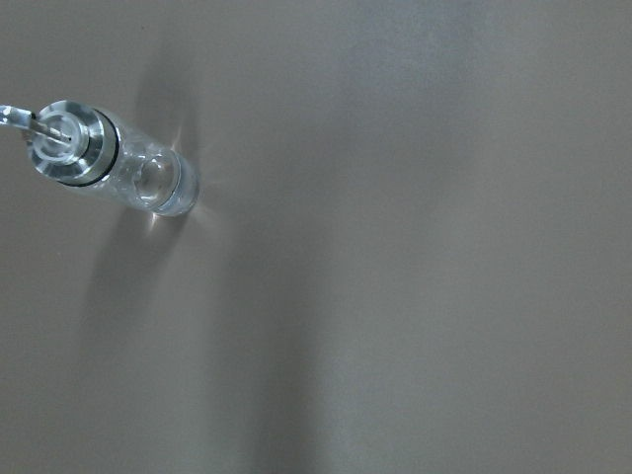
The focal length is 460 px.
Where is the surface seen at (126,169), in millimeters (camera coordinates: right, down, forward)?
(-129, -45, 309)

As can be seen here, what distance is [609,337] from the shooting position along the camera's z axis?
16.29 inches

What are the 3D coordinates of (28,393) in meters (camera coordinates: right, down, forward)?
(-0.282, 0.154, 0.443)

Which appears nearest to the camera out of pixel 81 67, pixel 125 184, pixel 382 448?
pixel 125 184

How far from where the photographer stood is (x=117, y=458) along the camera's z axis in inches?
17.12

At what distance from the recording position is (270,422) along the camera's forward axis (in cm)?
42.8

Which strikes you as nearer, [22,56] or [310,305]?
[310,305]

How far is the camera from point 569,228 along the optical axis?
1.377 feet

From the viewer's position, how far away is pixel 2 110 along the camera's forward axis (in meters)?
0.24

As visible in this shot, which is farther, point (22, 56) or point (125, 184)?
point (22, 56)

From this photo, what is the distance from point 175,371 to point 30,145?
246mm

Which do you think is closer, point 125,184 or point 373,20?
point 125,184

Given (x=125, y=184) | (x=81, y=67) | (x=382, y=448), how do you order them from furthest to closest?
(x=81, y=67) > (x=382, y=448) > (x=125, y=184)

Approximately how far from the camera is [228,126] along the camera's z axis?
44.3cm

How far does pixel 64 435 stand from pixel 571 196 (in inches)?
20.90

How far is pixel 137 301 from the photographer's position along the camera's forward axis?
0.44m

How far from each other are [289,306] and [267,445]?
0.13 metres

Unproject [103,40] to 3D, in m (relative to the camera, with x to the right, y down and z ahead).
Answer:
(-0.213, -0.194, 0.454)

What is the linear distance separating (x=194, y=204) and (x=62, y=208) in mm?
132

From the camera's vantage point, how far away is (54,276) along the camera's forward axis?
17.59 inches

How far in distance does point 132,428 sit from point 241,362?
122 millimetres

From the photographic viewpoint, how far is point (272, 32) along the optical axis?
0.44 metres

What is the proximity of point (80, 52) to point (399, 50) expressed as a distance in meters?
0.32
